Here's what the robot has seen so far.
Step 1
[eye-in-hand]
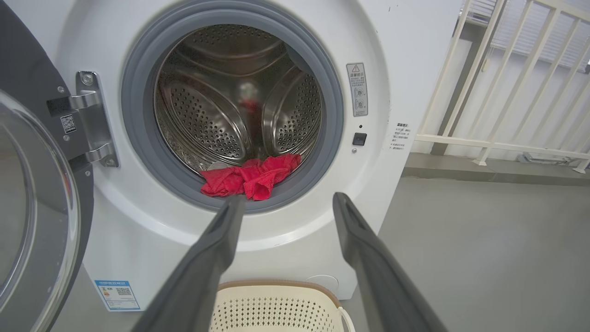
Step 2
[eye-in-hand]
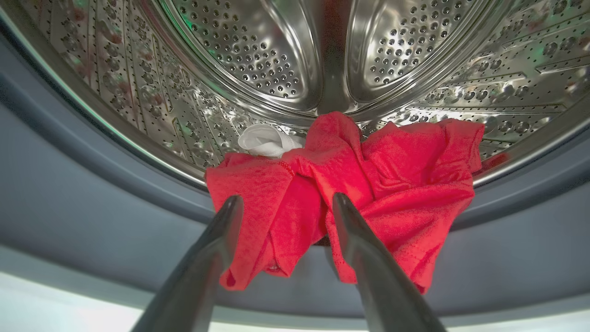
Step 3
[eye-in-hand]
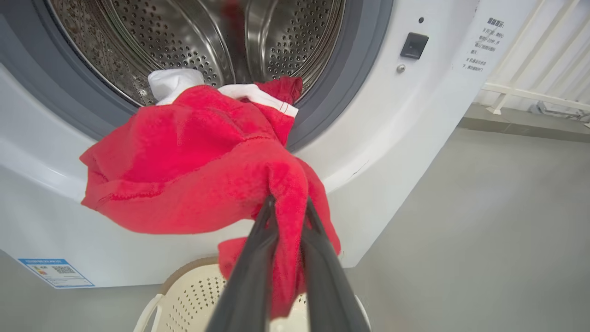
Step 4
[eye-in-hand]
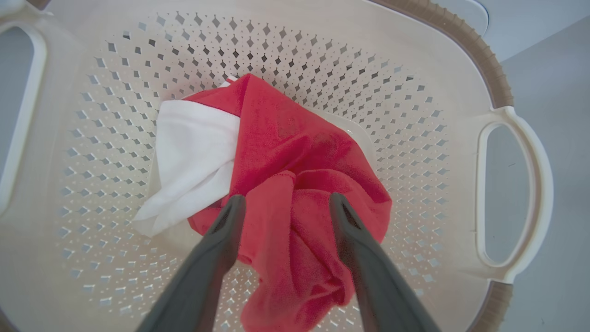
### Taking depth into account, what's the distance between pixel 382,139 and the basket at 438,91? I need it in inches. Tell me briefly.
The distance is about 2.5 in.

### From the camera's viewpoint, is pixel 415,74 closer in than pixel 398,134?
yes

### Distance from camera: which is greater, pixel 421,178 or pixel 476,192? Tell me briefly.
pixel 421,178

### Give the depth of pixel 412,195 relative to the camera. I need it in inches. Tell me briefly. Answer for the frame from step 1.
Depth: 43.7 in.

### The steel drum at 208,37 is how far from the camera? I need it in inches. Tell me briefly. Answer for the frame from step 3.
The steel drum at 208,37 sits about 18.8 in away.

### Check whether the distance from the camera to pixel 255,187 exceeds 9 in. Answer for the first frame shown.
yes

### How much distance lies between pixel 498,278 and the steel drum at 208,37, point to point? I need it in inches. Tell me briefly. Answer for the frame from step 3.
Roughly 35.8 in in a straight line.

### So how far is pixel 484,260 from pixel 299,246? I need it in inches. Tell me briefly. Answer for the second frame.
Somewhere around 4.3 in.

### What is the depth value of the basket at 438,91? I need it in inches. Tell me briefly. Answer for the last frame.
The basket at 438,91 sits about 5.9 in away.

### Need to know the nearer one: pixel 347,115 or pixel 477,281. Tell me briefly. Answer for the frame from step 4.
Going with pixel 477,281.

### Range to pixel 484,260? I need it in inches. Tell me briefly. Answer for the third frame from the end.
Maybe 5.0 in.

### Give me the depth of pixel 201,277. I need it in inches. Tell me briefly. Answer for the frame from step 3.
13.8 in or so.

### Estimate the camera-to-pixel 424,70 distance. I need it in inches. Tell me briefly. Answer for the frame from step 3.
The depth is 8.8 in.

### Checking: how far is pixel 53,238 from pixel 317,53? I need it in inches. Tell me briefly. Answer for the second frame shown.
approx 13.6 in

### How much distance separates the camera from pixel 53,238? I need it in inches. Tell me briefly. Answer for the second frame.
I'd say 3.9 in.

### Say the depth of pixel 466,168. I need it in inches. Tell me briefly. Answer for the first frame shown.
Its depth is about 54.3 in.

